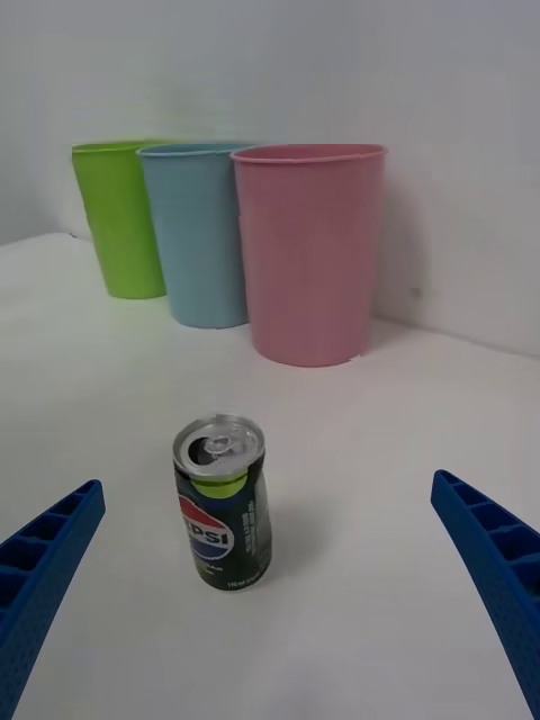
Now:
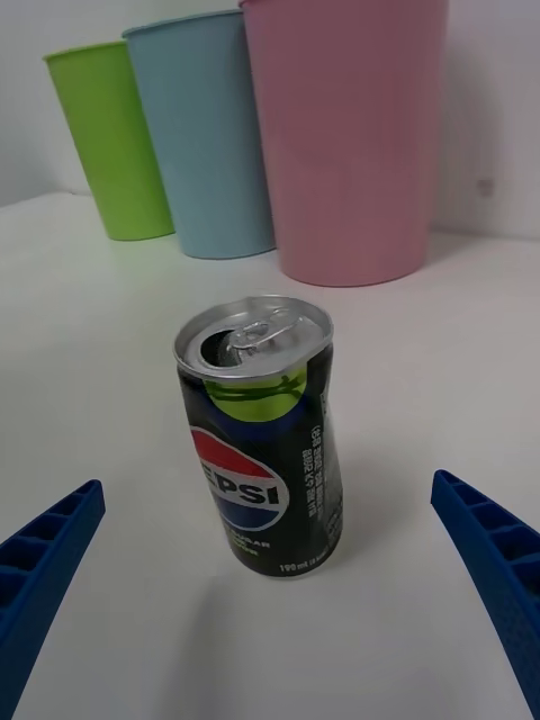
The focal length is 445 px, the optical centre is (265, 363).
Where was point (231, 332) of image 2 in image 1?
[206, 439]
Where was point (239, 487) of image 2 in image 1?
[204, 532]
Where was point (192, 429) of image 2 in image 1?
[179, 496]
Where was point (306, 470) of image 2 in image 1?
[244, 524]
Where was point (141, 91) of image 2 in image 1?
[149, 194]
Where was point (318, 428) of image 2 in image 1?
[252, 502]
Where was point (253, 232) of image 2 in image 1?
[232, 309]
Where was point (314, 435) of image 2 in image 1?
[250, 505]
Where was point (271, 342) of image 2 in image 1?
[229, 450]
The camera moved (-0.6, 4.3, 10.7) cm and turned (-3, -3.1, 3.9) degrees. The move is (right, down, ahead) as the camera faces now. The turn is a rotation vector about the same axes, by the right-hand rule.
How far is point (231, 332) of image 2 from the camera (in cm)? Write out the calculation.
Same point in image 1: (206, 439)
Lens distortion: small
Without the rotation = (206, 439) rotated by (3, 3.1, -3.9) degrees = (235, 418)
Disparity in y = 418 - 332 = 86 px
Pixels from centre = 418 - 363 = 55 px
Depth = (focal length × move down - pixels from centre × move ahead) / disparity = (445 × 4.3 - 55 × 10.7) / 86 = (1913.5 - 588.5) / 86 = 1325 / 86 = 15.4 cm
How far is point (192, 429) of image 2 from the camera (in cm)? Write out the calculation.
Same point in image 1: (179, 496)
Lens distortion: small
Without the rotation = (179, 496) rotated by (3, 3.1, -3.9) degrees = (213, 475)
Disparity in y = 475 - 429 = 46 px
Pixels from centre = 475 - 363 = 112 px
Depth = (focal length × move down - pixels from centre × move ahead) / disparity = (445 × 4.3 - 112 × 10.7) / 46 = (1913.5 - 1198.4) / 46 = 715.1 / 46 = 15.5 cm
